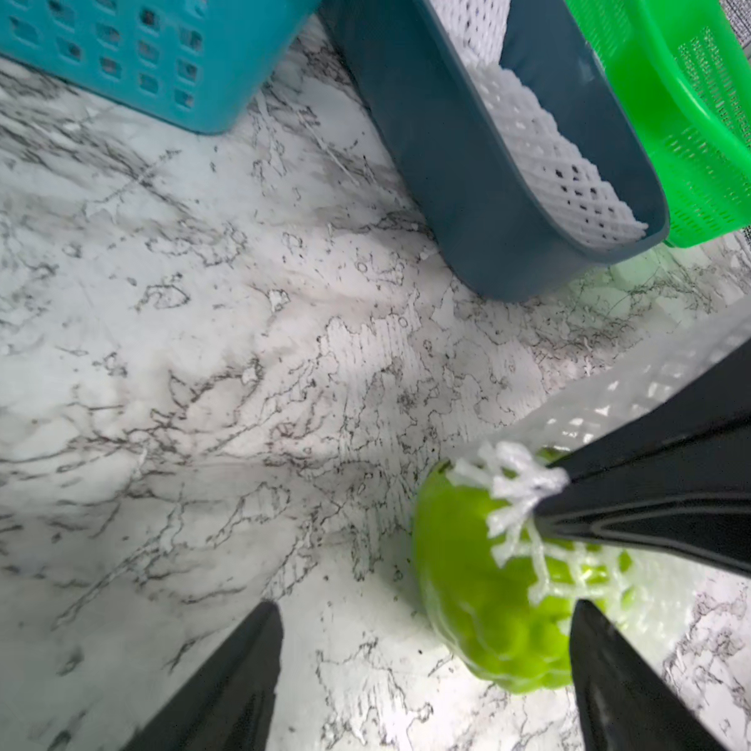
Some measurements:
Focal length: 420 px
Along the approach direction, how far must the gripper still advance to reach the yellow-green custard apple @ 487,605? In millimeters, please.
Roughly 13 mm.
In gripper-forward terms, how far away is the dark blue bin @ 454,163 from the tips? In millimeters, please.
Roughly 149 mm.
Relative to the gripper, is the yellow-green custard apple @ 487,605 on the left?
No.
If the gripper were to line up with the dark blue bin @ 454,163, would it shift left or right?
Right.
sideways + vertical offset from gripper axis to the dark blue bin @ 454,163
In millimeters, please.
17 mm to the right, then 85 mm up.
